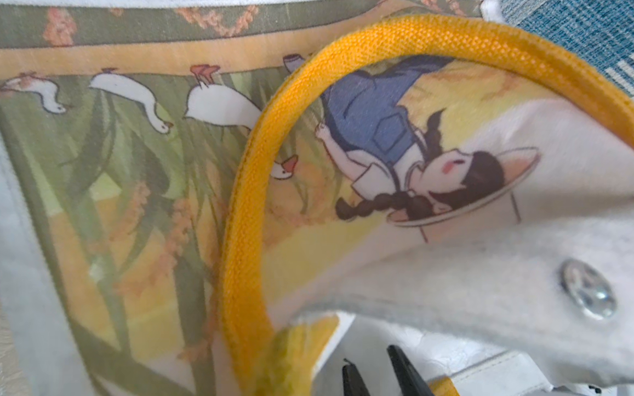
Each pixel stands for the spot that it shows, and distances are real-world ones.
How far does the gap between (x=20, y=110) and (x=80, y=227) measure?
1.98 inches

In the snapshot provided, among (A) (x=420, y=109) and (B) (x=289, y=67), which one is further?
(B) (x=289, y=67)

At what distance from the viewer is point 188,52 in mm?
185

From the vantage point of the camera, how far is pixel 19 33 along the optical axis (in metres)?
0.154

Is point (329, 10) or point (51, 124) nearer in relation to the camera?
point (51, 124)

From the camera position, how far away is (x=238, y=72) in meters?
0.197

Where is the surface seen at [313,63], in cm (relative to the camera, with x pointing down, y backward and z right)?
(-5.9, -18.0, -0.3)

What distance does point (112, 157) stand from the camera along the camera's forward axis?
135 millimetres

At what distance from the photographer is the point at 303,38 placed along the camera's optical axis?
22.4 cm

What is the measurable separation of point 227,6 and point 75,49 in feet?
0.277

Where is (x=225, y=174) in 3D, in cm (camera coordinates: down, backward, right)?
(-0.9, -16.6, -4.3)

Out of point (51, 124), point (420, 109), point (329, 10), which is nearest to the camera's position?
point (51, 124)

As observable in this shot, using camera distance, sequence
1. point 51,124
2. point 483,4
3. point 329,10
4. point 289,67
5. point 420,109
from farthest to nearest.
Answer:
1. point 483,4
2. point 329,10
3. point 289,67
4. point 420,109
5. point 51,124

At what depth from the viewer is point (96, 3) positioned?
0.175 metres

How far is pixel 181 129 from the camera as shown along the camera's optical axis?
0.164m

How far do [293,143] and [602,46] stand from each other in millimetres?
555

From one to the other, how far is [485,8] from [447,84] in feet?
0.503

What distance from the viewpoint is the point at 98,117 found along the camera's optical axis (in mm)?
141

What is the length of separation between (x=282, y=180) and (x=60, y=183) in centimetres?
9.0

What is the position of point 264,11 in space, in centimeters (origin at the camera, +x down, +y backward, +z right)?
(-9.9, -21.9, -3.1)

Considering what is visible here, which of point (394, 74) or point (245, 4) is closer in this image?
point (394, 74)

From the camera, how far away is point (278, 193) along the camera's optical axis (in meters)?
0.169

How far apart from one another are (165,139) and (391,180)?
0.325 feet
